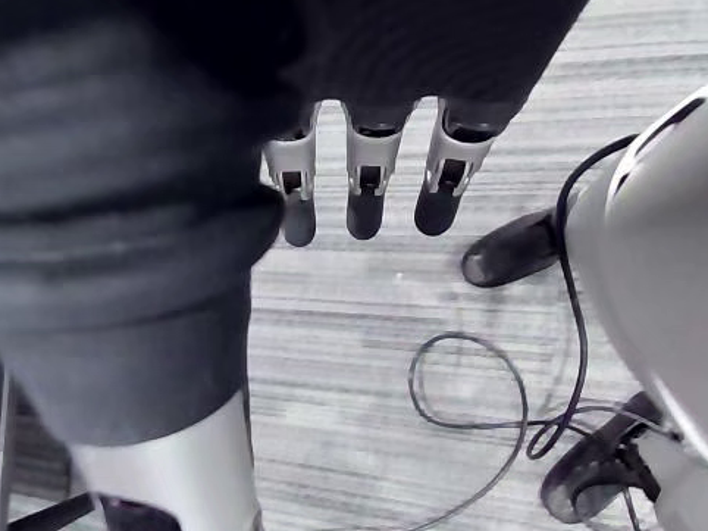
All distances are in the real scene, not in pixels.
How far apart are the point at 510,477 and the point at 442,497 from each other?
0.095m

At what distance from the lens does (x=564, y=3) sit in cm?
7.0

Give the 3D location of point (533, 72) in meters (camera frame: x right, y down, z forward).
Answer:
(0.032, -0.034, 0.085)

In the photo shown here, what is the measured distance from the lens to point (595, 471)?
0.504m

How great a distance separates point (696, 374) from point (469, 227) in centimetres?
46.2

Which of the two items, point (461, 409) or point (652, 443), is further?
point (461, 409)

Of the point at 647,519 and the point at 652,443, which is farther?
the point at 647,519

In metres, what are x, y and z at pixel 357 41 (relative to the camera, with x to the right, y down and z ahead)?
(0.000, -0.033, 0.069)

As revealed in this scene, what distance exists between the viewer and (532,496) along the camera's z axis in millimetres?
568

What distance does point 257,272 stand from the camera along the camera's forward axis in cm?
70.5

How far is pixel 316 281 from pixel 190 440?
613mm

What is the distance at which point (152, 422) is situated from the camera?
6.0 centimetres

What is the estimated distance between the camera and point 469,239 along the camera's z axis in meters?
0.626

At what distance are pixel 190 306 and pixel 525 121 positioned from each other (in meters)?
0.647

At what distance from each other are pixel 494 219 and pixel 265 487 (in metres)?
0.526

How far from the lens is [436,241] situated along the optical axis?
636 mm

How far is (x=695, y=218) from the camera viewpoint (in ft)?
0.539

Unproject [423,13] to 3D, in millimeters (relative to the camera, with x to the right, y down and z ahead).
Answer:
(10, -35, 66)

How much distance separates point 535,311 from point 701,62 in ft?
1.167

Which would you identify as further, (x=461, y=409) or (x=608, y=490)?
(x=461, y=409)

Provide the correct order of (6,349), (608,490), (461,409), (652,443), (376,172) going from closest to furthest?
(6,349) → (376,172) → (652,443) → (608,490) → (461,409)

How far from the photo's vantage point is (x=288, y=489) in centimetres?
65.2

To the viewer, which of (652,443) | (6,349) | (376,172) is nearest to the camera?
(6,349)
